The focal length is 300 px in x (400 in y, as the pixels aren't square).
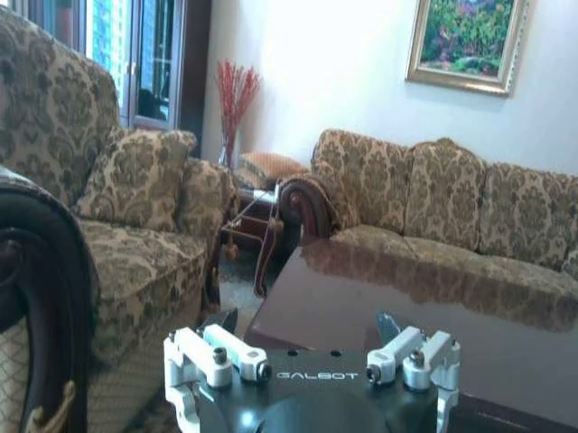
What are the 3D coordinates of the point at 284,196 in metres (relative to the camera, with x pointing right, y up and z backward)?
(-0.047, 0.103, -1.868)

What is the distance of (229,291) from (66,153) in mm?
1118

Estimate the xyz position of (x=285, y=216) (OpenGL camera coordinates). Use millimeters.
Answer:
(-41, 8, -1895)

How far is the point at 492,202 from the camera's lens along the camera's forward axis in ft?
7.095

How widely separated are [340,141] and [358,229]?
2.175ft

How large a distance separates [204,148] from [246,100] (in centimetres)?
56.3

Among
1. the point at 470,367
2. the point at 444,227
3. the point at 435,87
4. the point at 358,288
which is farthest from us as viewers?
the point at 435,87

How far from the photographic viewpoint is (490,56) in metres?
2.357

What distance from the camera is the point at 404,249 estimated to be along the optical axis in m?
1.800

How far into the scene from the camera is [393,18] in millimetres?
2488

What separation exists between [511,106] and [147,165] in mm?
2698

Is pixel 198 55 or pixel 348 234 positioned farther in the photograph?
pixel 198 55

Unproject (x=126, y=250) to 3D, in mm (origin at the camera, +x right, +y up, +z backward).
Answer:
(-565, -84, -1000)

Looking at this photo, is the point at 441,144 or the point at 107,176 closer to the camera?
the point at 107,176

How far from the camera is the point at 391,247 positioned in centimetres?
176.8

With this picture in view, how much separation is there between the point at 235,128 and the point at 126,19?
113.6cm

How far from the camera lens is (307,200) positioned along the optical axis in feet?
6.017

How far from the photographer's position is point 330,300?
82.3 centimetres

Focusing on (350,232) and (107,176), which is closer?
(107,176)

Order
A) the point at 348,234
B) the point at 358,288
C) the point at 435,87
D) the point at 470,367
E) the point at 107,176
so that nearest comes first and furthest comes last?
the point at 470,367 < the point at 358,288 < the point at 107,176 < the point at 348,234 < the point at 435,87

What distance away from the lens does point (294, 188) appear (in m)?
1.849

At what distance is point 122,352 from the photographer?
0.822 metres

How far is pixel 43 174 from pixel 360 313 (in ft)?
4.026
